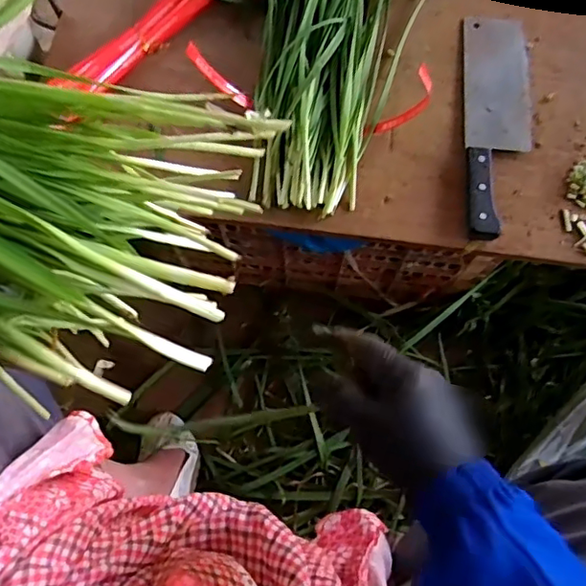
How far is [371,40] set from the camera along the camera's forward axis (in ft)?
2.002

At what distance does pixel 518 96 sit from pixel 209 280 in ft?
1.422

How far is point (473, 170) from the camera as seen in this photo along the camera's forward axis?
21.81 inches

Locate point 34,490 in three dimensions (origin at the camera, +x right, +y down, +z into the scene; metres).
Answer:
(-0.198, 0.152, 0.436)

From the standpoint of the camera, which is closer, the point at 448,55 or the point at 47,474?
the point at 47,474

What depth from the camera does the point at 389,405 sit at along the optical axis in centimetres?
37.1

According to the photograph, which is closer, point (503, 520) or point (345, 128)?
point (503, 520)

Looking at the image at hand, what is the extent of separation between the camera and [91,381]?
337 millimetres

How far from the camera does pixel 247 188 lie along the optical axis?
1.830 feet

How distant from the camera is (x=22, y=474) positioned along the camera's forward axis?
0.426 metres

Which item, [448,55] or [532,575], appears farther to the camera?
[448,55]

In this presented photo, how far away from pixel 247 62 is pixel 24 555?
514 mm

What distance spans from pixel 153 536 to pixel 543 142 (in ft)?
1.711

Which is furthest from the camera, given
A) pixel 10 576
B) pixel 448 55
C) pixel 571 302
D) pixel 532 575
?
pixel 571 302

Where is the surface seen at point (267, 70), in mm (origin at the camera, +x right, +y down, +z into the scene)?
(-26, -228, 582)

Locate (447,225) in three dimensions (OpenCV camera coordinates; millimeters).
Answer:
(149, -65, 547)

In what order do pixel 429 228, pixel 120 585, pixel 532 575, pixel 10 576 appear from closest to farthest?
pixel 532 575
pixel 10 576
pixel 120 585
pixel 429 228

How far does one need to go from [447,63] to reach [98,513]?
554 millimetres

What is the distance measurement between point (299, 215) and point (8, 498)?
1.116ft

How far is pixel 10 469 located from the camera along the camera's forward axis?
0.425 m

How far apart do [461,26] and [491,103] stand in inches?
4.14

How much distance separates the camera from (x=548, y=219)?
0.556 meters

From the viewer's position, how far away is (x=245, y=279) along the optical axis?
32.02 inches
